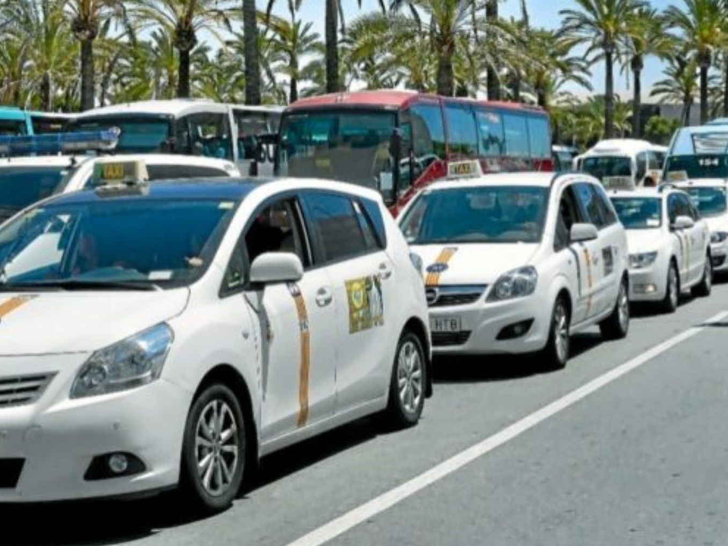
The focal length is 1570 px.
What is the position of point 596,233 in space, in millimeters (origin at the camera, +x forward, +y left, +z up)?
(14522, -2152, 370)

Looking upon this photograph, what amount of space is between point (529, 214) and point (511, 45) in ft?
95.0

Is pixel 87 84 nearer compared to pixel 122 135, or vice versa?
pixel 122 135

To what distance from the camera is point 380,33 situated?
43.2 meters

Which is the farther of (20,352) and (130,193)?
(130,193)

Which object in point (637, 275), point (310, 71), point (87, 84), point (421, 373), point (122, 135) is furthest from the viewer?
point (310, 71)

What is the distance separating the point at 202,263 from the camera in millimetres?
8139

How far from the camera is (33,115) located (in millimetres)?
38791

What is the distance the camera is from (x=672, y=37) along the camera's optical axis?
6692cm

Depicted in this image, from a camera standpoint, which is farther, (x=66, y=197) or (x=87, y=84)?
(x=87, y=84)

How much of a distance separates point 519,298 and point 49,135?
19.1 ft

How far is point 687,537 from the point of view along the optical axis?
715 cm

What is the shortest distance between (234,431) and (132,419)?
3.04ft

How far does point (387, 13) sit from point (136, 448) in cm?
3703

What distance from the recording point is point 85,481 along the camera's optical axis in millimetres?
7103

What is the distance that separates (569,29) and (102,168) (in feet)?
179

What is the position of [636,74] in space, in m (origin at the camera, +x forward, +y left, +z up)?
(67.94, -11.83, 8.60)

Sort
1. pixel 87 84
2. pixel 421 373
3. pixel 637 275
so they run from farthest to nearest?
pixel 87 84 → pixel 637 275 → pixel 421 373

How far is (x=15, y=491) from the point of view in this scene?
7.05 metres

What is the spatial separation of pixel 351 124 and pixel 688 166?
32.4ft

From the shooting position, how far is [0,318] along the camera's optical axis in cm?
758

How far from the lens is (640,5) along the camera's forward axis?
63.0 metres

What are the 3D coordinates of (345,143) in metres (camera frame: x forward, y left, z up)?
(27.24, 0.33, 2.25)
